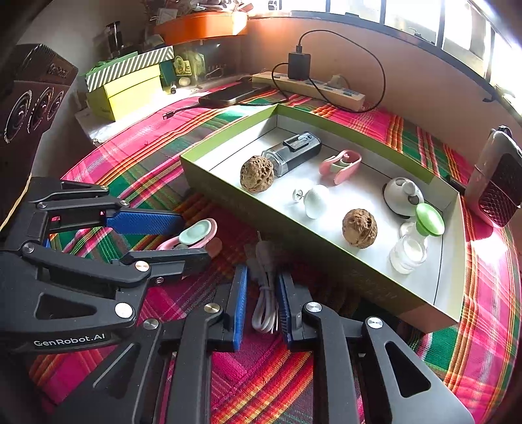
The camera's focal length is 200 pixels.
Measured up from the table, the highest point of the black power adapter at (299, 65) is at 9.3 centimetres.
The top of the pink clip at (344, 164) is 2.0 centimetres above the table.
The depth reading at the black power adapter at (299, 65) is 33.1 centimetres.
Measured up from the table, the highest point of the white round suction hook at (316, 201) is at 2.7 centimetres.
